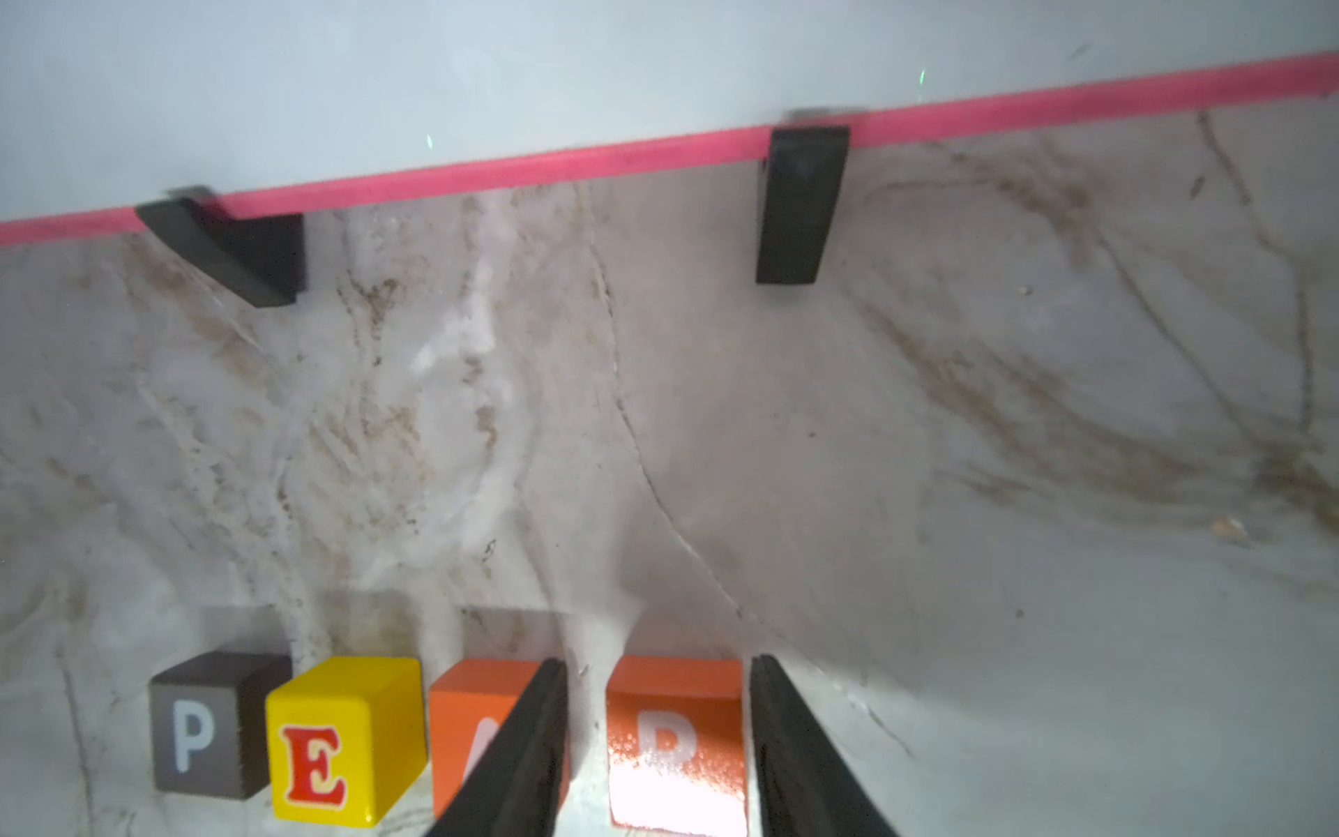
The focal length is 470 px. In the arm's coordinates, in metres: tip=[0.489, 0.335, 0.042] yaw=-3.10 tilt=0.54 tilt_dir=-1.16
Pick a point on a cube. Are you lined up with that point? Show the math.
Cube: pixel (671, 702)
Going straight down, the gripper lands at: (668, 669)
Gap right in the picture ≈ 0.001 m
Gap up in the picture ≈ -0.004 m
Picture right, in the arm's axes = (cos(yaw), sin(yaw)) = (cos(-3.10), sin(-3.10)) = (-0.999, -0.042)
Picture up, in the arm's axes = (-sin(yaw), cos(yaw)) = (0.042, -0.999)
Move = gap right × picture right + gap up × picture up = 0.001 × (-0.999, -0.042) + (-0.004) × (0.042, -0.999) = (-0.001, 0.004) m
Goal = tip + move = (0.489, 0.335) + (-0.001, 0.004) = (0.488, 0.339) m
Length of the move = √((-0.001)² + 0.004²) = 0.004 m
Lined up (within 0.02 m)? 0.004 < 0.02, so yes
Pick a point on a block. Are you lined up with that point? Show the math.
Block: pixel (206, 699)
Going straight down, the gripper lands at: (668, 669)
Gap right in the picture ≈ -0.125 m
Gap up in the picture ≈ -0.020 m
Picture right, in the arm's axes = (cos(yaw), sin(yaw)) = (cos(-3.10), sin(-3.10)) = (-0.999, -0.042)
Picture up, in the arm's axes = (-sin(yaw), cos(yaw)) = (0.042, -0.999)
Move = gap right × picture right + gap up × picture up = -0.125 × (-0.999, -0.042) + (-0.020) × (0.042, -0.999) = (0.124, 0.025) m
Goal = tip + move = (0.489, 0.335) + (0.124, 0.025) = (0.613, 0.360) m
Length of the move = √(0.124² + 0.025²) = 0.126 m
Lined up (within 0.02 m)? 0.126 ≥ 0.02, so no
